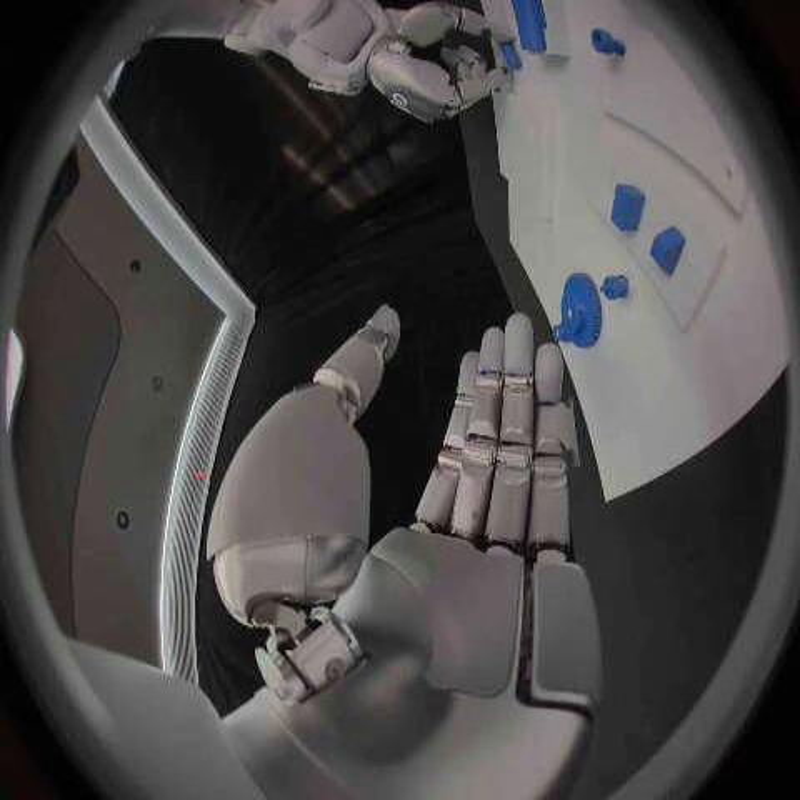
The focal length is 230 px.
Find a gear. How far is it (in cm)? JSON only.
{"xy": [579, 309], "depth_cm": 16.6}
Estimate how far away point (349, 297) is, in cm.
96.6
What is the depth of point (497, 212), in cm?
36.2
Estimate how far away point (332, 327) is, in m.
0.947
